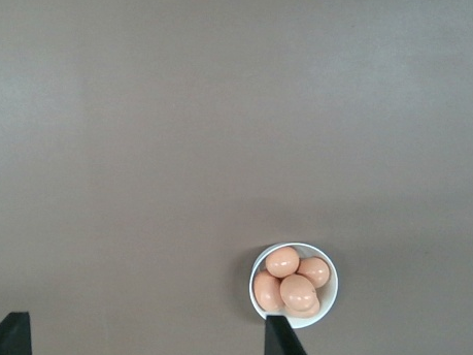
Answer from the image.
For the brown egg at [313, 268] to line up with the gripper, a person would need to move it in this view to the left.
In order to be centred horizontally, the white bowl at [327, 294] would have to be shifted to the left.
